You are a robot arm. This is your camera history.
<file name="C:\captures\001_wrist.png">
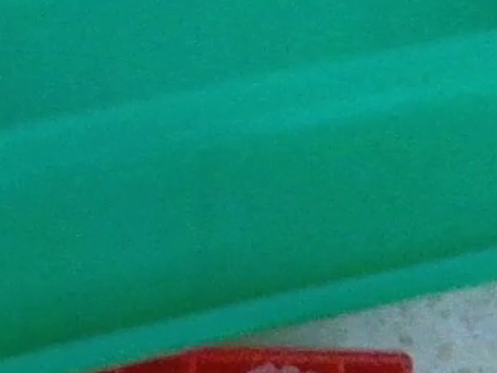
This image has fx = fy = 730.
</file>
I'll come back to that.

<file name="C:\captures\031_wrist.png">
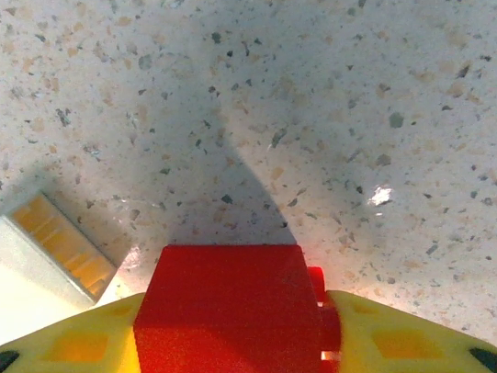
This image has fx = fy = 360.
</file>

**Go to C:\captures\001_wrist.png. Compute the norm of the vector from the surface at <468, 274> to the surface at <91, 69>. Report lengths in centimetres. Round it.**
Looks like 6 centimeters.

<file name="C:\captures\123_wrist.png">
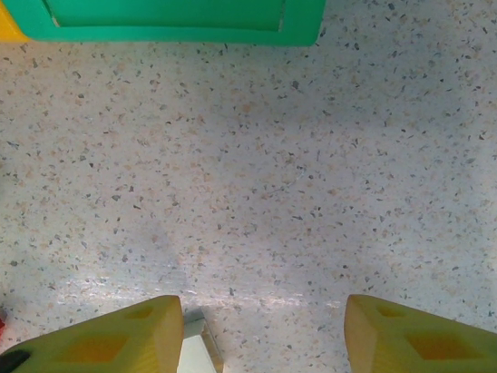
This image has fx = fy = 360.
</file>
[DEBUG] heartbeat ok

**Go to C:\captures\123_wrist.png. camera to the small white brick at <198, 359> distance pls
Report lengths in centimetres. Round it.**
Looks like 19 centimeters.

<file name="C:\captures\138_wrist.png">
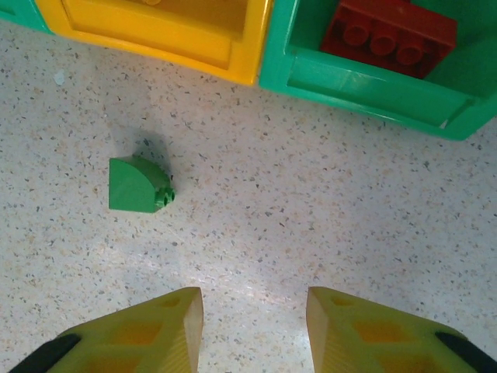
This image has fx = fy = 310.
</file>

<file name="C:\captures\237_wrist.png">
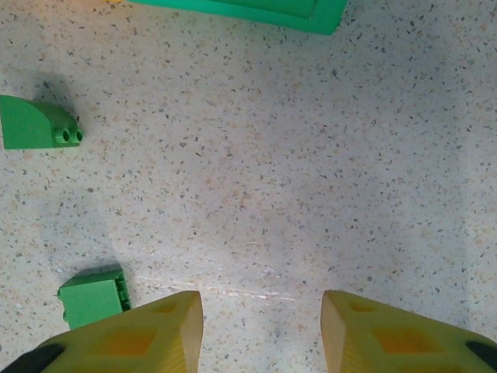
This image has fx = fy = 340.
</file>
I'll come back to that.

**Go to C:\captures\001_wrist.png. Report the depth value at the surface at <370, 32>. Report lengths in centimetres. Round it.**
It's 11 centimeters away.

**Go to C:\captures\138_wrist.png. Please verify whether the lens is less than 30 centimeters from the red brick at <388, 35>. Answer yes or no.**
Yes

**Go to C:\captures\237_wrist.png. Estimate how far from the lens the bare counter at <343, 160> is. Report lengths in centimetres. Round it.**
Roughly 23 centimeters from the viewpoint.

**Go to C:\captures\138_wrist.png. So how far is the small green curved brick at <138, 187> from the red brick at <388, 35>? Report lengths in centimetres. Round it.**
Roughly 16 centimeters in a straight line.

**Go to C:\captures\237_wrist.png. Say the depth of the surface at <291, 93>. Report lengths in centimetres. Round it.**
Around 22 centimeters.

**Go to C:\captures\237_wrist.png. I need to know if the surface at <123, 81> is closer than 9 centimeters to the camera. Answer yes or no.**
No

